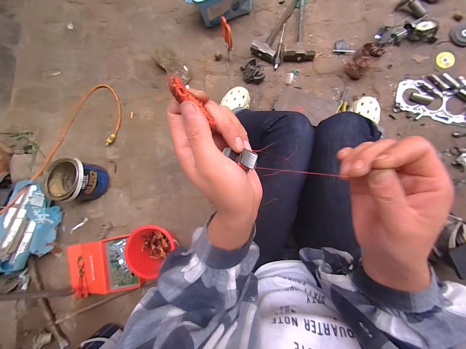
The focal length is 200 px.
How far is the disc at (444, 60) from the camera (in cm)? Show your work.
Edge pixels: (435, 60), (455, 60)
Actual size across the view ≈ 7.3 cm
Apparent size = 455 - 435 = 20 px
Depth = focal length · actual size / apparent size = 200 · 7.3 / 20 = 73.0 cm
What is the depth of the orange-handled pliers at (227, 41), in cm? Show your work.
Edge pixels: (220, 18), (230, 60)
Actual size across the view ≈ 17.0 cm
Apparent size = √((230 - 220)² + (60 - 18)²) = 43 px
Depth = focal length · actual size / apparent size = 200 · 17.0 / 43 = 79.1 cm
